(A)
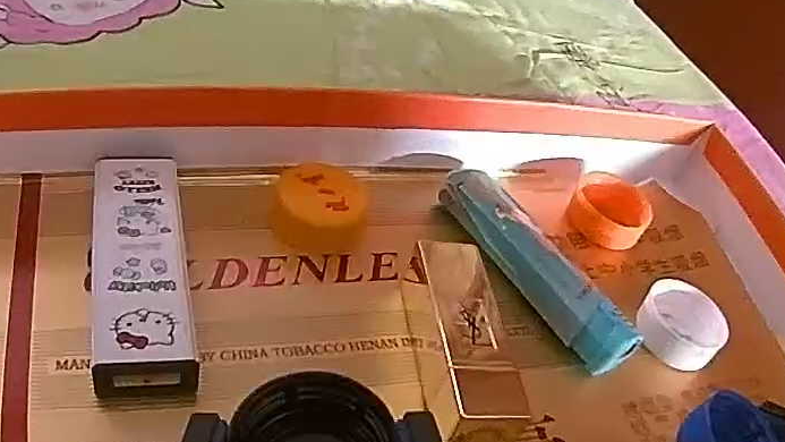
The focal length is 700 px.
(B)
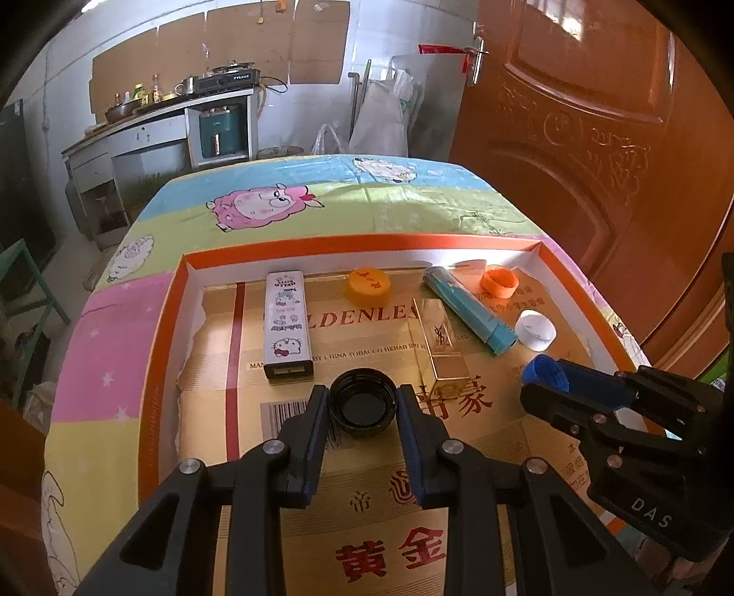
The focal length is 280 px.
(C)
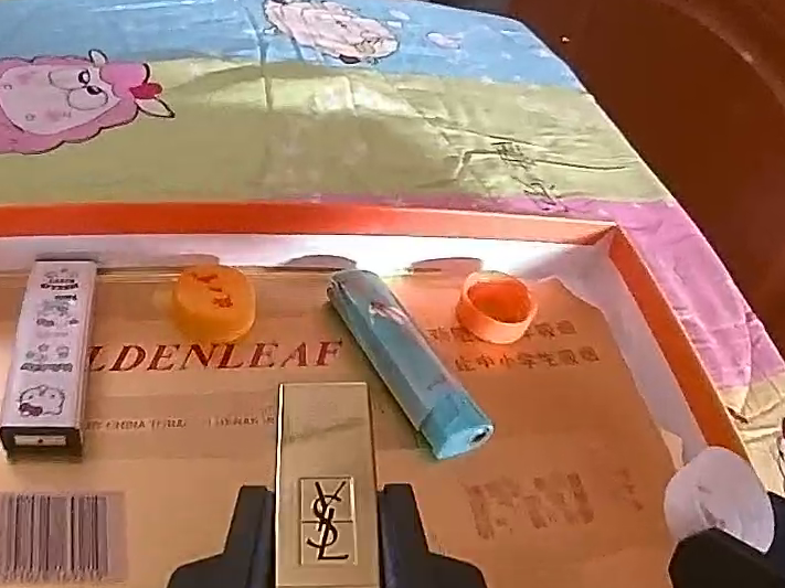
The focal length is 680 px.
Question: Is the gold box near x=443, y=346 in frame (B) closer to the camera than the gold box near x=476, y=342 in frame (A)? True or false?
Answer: True

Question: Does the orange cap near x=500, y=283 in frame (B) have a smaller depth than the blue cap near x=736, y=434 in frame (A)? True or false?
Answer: False

